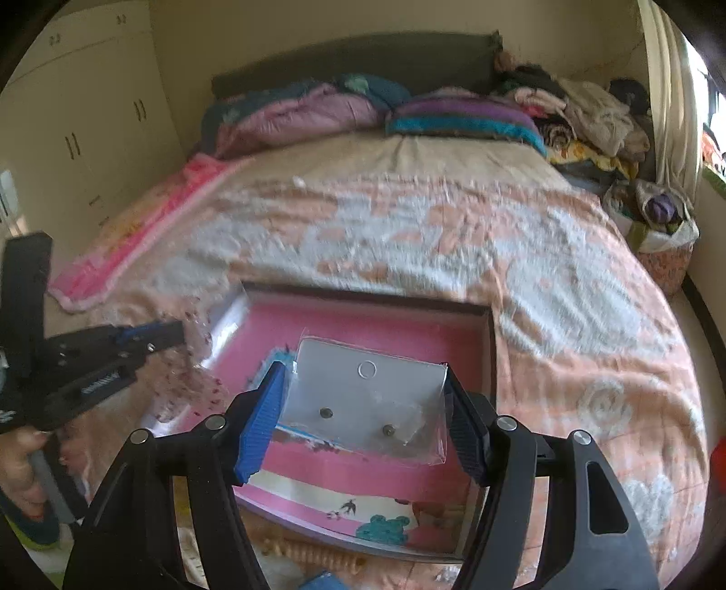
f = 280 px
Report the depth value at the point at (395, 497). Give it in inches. The point at (395, 497) sits about 6.7 in away.
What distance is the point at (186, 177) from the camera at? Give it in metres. 0.960 m or so.
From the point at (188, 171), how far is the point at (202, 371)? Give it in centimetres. I'd say 121.6 cm.
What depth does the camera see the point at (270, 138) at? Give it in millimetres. It's about 1057 mm away.
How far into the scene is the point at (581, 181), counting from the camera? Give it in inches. 39.7 in.
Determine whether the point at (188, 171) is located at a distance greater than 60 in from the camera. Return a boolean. False
